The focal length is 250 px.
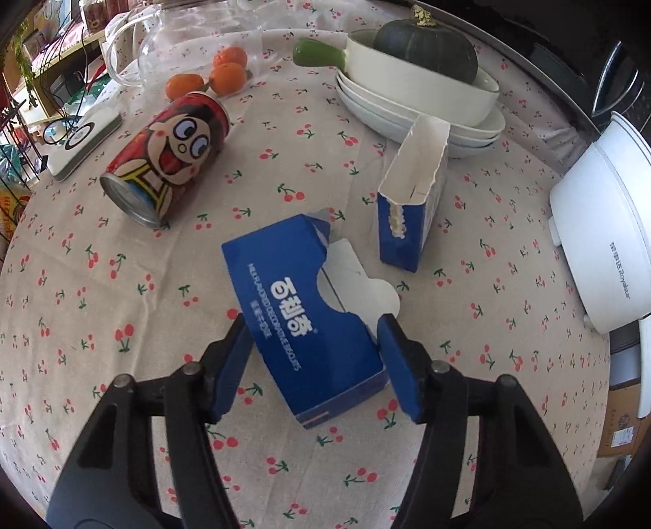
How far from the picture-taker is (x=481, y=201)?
0.178 m

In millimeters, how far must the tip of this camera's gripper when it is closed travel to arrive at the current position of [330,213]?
67

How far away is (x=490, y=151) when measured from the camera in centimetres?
22.1

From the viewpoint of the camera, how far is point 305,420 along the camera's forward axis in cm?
9.4

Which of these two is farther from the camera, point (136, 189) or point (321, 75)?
point (321, 75)

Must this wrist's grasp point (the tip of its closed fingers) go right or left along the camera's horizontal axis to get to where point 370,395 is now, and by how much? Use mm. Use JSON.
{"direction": "right", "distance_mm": 28}

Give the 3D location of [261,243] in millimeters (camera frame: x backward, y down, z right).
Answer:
(-122, -6, -27)

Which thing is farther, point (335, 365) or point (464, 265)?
point (464, 265)

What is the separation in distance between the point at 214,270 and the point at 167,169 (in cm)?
6.3

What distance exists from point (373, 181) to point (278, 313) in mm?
118

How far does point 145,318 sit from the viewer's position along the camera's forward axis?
0.371 feet

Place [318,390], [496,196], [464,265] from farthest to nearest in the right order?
[496,196], [464,265], [318,390]

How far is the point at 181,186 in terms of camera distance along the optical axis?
0.421 ft

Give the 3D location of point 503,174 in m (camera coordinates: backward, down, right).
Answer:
(-0.208, -0.090, 0.208)

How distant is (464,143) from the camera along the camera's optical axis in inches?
6.12

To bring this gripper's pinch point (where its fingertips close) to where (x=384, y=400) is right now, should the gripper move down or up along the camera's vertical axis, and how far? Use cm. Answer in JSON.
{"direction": "down", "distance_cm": 4.2}

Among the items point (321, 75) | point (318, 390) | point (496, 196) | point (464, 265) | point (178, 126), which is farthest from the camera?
point (321, 75)

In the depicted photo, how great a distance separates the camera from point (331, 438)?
4.02 inches

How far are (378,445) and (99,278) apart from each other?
19.2cm

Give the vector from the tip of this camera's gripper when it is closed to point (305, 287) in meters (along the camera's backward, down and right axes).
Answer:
(0.018, -0.021, -0.004)

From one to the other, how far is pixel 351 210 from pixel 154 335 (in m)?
0.141

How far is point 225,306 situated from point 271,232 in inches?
1.80

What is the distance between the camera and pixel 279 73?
0.736ft

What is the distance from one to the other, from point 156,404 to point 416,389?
86 millimetres

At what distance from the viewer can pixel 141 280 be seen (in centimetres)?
12.1

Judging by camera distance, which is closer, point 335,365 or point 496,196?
point 335,365

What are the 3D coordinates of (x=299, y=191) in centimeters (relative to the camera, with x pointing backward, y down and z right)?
(-15.9, -4.2, -1.0)
